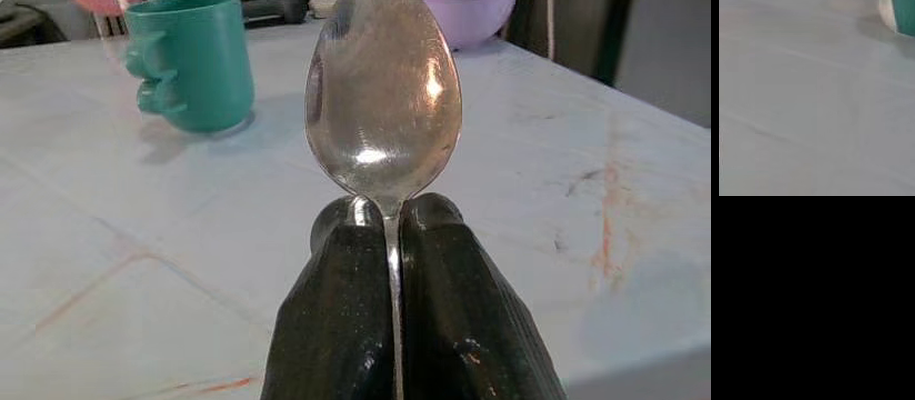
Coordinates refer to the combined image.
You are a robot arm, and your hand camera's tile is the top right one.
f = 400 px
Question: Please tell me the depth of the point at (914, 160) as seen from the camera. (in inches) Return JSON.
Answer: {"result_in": 9.4}

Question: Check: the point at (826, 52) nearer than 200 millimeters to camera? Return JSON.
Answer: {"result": false}

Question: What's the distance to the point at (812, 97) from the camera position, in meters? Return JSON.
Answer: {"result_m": 0.293}

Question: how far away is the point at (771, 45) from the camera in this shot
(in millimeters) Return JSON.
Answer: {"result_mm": 366}

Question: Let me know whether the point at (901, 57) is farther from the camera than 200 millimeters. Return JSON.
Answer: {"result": true}

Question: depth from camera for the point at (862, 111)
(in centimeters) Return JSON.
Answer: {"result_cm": 28.2}

